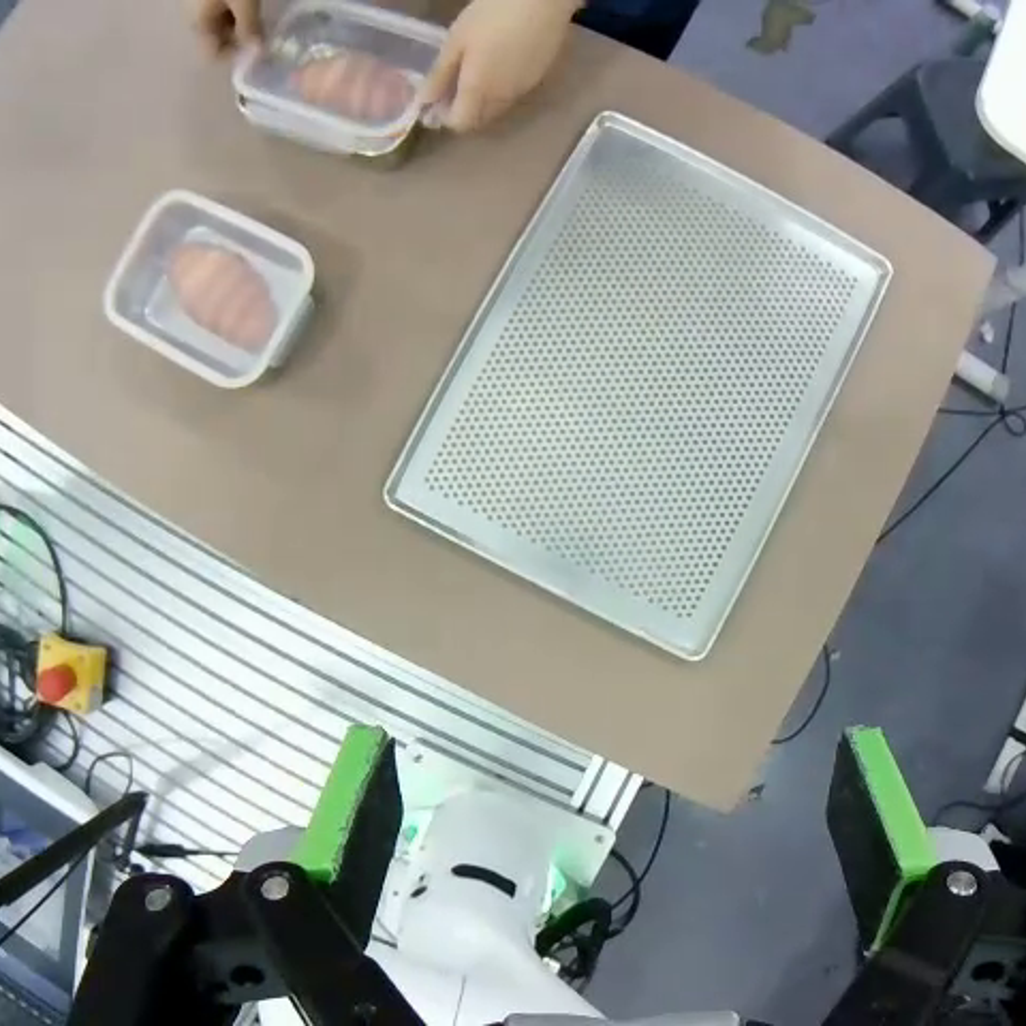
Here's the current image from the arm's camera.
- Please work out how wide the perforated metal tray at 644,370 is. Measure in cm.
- Just about 31 centimeters.
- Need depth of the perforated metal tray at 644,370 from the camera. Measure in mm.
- Maybe 651 millimeters.
